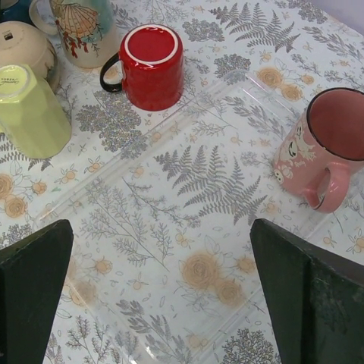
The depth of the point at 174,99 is 48.0 cm.
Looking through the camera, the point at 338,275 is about 8.1 cm away.
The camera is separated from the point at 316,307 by 8.9 cm.
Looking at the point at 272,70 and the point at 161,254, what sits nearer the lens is the point at 161,254.
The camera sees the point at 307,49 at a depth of 54.0 cm.
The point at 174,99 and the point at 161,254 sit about 22.4 cm from each other.
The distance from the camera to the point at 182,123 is 47.6 cm.
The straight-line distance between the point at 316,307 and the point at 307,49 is 54.1 cm.
